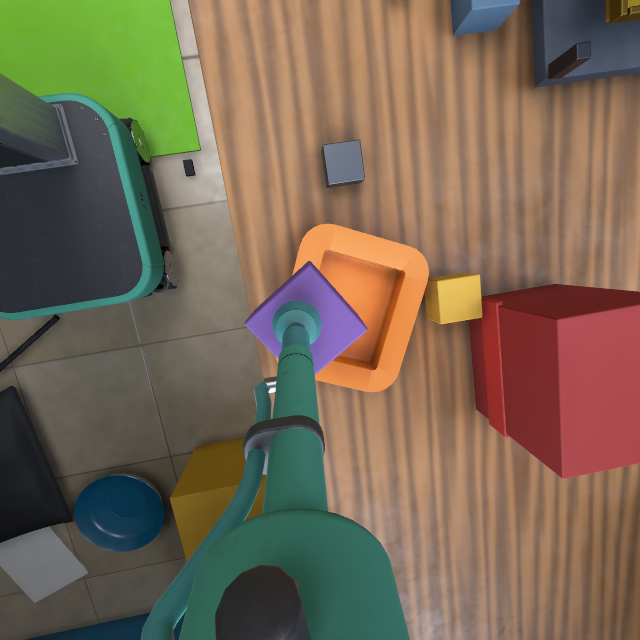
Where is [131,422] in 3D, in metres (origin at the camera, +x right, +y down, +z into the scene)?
(-0.709, 0.385, 1.306)

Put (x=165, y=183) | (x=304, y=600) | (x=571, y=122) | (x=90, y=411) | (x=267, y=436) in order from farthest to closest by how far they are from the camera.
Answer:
1. (x=90, y=411)
2. (x=165, y=183)
3. (x=571, y=122)
4. (x=267, y=436)
5. (x=304, y=600)

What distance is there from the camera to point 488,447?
0.567 metres

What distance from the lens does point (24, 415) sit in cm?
122.1

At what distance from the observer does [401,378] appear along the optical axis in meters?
0.533

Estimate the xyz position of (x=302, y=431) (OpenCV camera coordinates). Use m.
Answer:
(-0.006, 0.037, 0.114)

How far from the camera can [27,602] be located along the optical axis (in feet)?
4.576

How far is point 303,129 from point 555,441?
48.2 centimetres

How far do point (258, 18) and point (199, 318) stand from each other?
0.976 meters

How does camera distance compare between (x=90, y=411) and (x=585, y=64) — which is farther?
(x=90, y=411)

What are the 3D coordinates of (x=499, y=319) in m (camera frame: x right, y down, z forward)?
(0.229, -0.001, 0.444)

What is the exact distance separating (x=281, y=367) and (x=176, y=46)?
1.364 meters

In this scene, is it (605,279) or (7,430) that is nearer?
(605,279)

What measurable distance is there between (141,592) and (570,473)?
68.68 inches

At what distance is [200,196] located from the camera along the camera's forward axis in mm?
1192

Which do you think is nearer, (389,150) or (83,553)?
(389,150)

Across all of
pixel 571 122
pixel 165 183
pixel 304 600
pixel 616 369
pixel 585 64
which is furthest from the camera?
pixel 165 183

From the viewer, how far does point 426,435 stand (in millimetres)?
554

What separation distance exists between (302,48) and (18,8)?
4.013 ft

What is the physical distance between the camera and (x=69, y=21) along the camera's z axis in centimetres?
106.3

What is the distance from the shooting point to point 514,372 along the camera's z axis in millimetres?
431

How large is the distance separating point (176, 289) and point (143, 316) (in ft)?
0.506

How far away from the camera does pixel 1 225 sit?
915 millimetres
